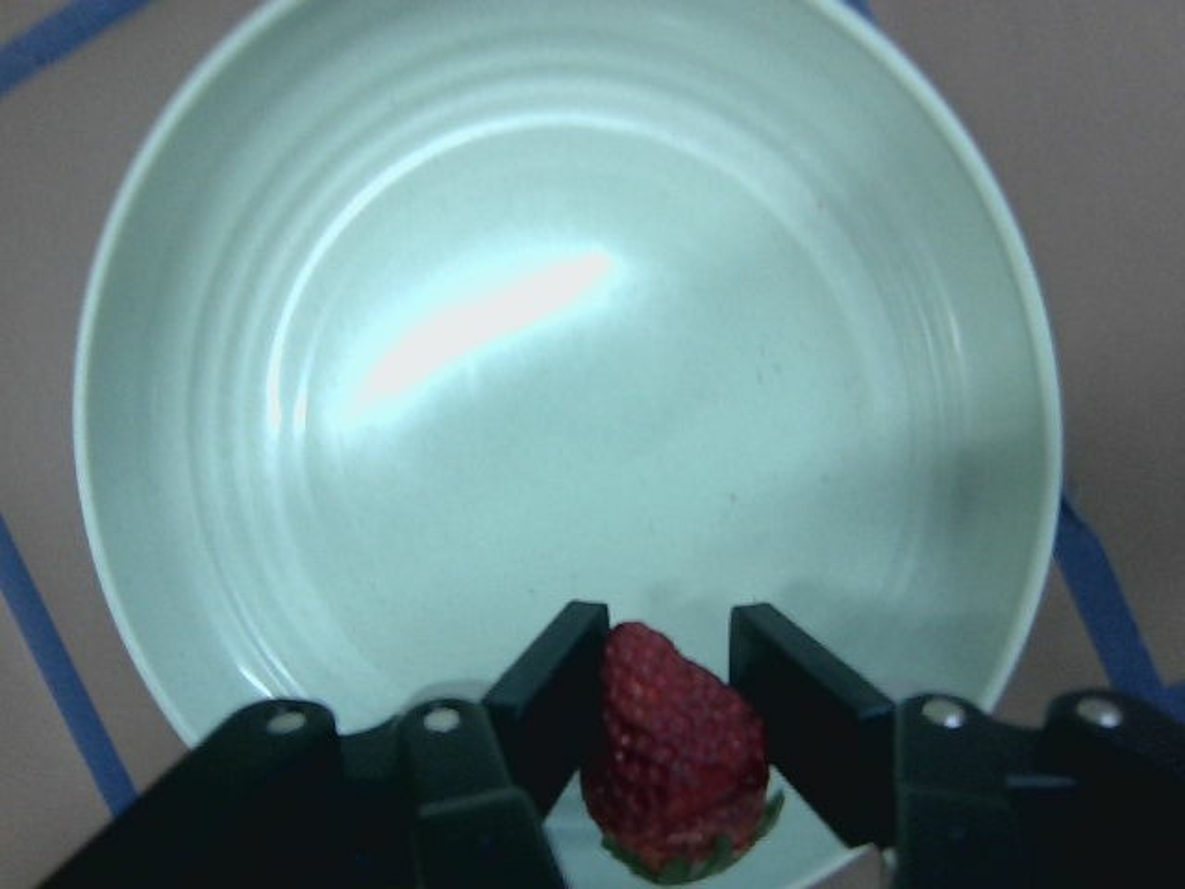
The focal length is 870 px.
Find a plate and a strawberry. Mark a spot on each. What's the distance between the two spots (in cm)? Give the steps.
Plate: at (508, 310), depth ≈ 19.1 cm
Strawberry: at (676, 769), depth ≈ 12.5 cm
Offset in the image plane ≈ 8.2 cm
Depth offset = 19.1 - 12.5 = 6.6 cm
Straight-line distance = √(offset in the image plane² + depth offset²) = √(8.2² + 6.6²) = 10.5 cm
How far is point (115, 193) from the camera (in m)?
0.207
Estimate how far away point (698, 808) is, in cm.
12.3
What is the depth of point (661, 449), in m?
0.190
